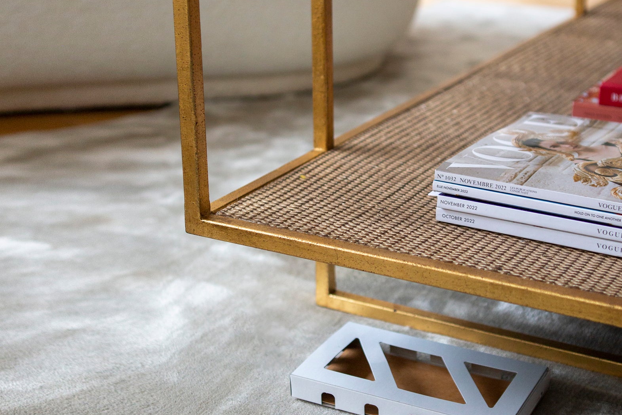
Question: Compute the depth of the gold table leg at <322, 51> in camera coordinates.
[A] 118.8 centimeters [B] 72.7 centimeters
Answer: [A] 118.8 centimeters

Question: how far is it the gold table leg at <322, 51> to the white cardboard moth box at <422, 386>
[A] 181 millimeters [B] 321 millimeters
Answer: [B] 321 millimeters

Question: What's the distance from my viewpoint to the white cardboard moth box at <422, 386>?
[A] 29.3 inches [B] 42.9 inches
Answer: [B] 42.9 inches

